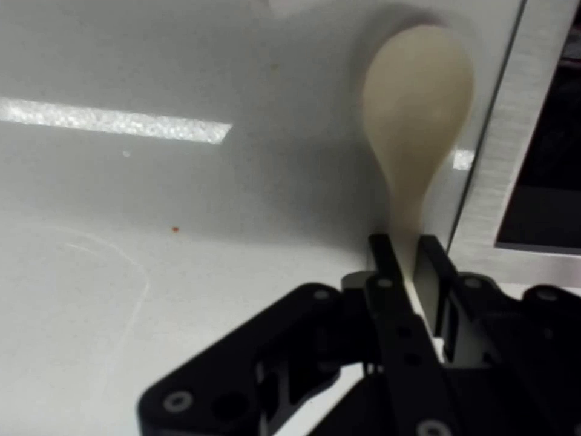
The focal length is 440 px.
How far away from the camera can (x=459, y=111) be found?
0.138 meters

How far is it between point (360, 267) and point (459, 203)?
45 mm

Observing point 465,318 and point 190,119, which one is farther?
point 190,119

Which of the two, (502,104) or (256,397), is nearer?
(256,397)

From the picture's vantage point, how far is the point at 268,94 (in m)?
0.143

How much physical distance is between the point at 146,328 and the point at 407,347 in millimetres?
125

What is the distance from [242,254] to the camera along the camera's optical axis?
16.9 centimetres

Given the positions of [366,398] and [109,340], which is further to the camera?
[109,340]

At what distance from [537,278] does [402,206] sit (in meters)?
0.074

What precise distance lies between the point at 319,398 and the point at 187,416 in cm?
13.5

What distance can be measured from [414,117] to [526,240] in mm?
76

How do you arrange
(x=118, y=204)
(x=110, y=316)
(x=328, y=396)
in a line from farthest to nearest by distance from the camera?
(x=328, y=396) > (x=110, y=316) > (x=118, y=204)

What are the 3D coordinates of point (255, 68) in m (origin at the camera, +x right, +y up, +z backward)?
(-0.011, 0.047, -0.140)

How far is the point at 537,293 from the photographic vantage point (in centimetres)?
11.7

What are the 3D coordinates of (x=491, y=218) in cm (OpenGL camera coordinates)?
(7.7, 0.0, -16.4)

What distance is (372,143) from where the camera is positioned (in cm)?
14.4

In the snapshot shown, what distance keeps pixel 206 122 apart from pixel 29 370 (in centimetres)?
13.2

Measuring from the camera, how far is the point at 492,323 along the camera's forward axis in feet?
0.323

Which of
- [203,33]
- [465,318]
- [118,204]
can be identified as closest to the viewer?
[465,318]

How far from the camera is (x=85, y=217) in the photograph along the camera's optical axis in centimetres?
16.2

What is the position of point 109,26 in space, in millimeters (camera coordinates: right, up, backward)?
(-53, 56, -135)

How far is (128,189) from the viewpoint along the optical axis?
158mm

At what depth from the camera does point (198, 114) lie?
14.6 cm
